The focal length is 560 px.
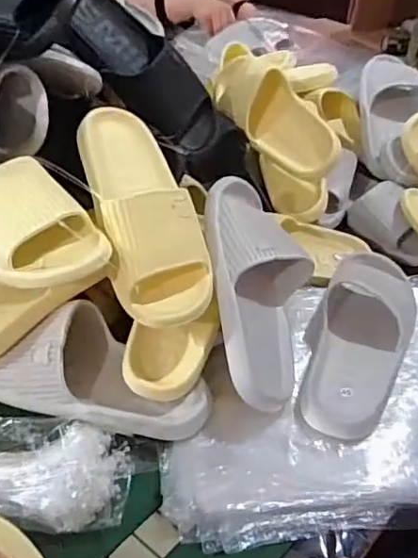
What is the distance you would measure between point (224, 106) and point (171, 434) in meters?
0.53

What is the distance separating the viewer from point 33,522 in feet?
1.69

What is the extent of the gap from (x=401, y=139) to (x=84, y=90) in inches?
18.47

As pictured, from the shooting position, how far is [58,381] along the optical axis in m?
0.58

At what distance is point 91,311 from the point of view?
626 millimetres

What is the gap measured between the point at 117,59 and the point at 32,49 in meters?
0.20

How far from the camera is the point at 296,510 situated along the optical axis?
20.51 inches

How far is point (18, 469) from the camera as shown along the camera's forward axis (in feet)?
1.74

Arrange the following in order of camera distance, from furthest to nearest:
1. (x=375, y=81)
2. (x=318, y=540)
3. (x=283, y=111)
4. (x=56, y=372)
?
1. (x=375, y=81)
2. (x=283, y=111)
3. (x=56, y=372)
4. (x=318, y=540)

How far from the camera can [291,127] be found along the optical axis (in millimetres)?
833

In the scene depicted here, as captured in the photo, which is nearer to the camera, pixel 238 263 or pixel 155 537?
pixel 155 537

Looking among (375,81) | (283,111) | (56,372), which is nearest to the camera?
(56,372)

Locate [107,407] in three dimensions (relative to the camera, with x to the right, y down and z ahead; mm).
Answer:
(-105, 137, 586)

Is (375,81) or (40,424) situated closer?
(40,424)

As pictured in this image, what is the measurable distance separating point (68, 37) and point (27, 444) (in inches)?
20.37

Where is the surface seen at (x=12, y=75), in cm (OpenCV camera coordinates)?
(-21.4, -21.9, 67.2)

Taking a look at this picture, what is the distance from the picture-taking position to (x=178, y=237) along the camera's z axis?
0.59 m

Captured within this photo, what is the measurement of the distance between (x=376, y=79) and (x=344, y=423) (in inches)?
24.73

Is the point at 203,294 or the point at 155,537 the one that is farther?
the point at 203,294

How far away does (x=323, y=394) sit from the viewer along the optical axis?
0.59m

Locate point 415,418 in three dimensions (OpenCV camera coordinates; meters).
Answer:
(0.223, 0.151, 0.577)

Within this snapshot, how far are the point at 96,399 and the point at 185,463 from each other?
0.12 metres

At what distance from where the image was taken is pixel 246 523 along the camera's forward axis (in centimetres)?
50.3
